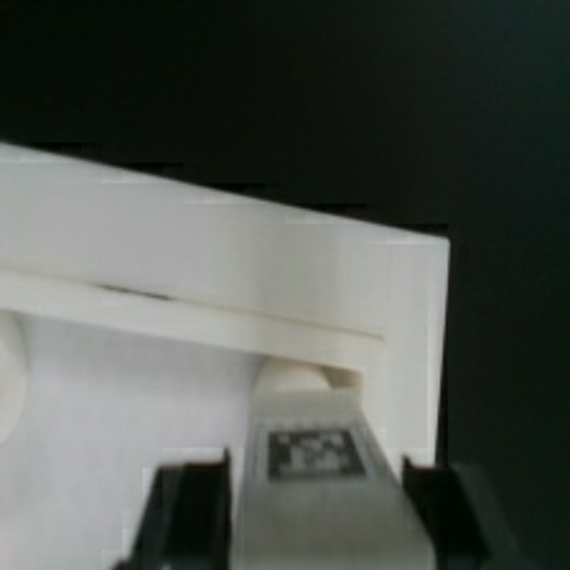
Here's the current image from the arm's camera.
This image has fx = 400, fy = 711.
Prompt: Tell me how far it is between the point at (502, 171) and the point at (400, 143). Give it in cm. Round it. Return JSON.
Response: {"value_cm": 4}

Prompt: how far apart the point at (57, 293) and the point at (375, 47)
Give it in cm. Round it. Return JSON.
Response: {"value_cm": 12}

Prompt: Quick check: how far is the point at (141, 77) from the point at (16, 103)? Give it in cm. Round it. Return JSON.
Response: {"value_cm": 4}

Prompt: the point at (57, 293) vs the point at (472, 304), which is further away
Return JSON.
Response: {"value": "point at (472, 304)"}

